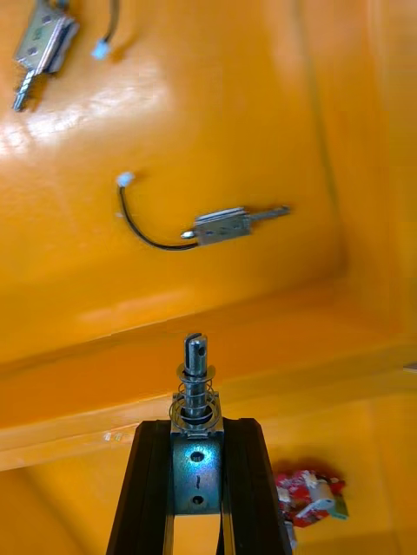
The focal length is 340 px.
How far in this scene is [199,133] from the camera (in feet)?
0.604

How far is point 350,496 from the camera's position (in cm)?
28.7

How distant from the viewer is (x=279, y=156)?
0.612ft

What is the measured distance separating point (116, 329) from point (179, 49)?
17.2 centimetres

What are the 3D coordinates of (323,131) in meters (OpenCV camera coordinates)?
(0.065, -0.073, 0.180)

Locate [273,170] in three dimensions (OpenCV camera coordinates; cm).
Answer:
(4.1, -5.5, 19.0)

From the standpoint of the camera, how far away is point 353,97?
13.7 cm

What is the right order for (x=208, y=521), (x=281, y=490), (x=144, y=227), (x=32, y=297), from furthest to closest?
(x=208, y=521) > (x=281, y=490) > (x=32, y=297) > (x=144, y=227)

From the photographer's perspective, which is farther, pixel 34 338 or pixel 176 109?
pixel 34 338

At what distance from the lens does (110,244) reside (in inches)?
8.34

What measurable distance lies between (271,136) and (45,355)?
0.212m

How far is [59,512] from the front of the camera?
31.9 centimetres

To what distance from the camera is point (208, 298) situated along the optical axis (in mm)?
223

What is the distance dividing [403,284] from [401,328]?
23 mm

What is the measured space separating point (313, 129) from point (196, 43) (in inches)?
2.89

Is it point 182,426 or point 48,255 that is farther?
point 48,255

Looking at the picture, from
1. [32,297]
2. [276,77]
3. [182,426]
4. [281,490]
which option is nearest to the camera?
[182,426]

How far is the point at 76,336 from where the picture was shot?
0.240 meters

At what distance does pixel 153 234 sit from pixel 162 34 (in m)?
0.104

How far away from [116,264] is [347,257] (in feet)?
0.468

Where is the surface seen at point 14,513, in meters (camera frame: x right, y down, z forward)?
(-0.161, 0.212, 0.292)

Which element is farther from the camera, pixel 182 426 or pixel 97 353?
pixel 97 353

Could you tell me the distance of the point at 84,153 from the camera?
0.191m
